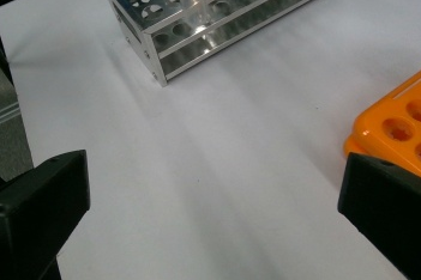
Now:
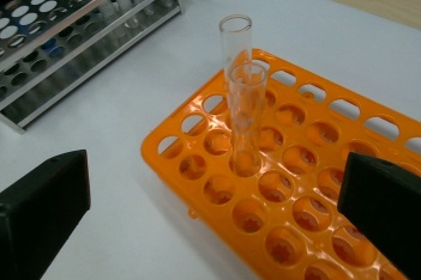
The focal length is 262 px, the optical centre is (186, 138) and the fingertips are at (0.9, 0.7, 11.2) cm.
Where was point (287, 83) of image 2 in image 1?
out of view
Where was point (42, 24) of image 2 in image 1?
out of view
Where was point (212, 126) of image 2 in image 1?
out of view
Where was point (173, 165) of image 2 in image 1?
[407, 149]
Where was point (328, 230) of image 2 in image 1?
out of view
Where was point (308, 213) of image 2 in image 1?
out of view
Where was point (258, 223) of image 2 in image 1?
out of view
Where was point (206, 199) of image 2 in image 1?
out of view
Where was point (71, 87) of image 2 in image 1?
[230, 42]
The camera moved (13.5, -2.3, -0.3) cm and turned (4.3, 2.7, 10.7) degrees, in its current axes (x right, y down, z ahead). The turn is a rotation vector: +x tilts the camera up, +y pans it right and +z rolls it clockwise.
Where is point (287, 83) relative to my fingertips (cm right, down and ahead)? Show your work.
Match in image 1: out of view, so can't triangulate
Depth ≈ 19.6 cm
Right of the camera = (x - centre x) × depth / focal length = (287 - 186) × 19.6 / 262 = 7.6 cm
Down from the camera = (y - centre y) × depth / focal length = (83 - 138) × 19.6 / 262 = -4.1 cm
Offset = (right, down, depth) - fingertips = (7.6, -4.1, 19.6) - (0.9, 0.7, 11.2) = (6.7, -4.8, 8.4) cm
Between the fingers? no
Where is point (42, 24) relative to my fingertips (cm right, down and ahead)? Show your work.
Match in image 1: out of view, so can't triangulate
Depth ≈ 24.9 cm
Right of the camera ≈ -13.9 cm
Down from the camera ≈ -11.0 cm
Offset = (right, down, depth) - fingertips = (-13.9, -11.0, 24.9) - (0.9, 0.7, 11.2) = (-14.8, -11.7, 13.7) cm
Between the fingers? no
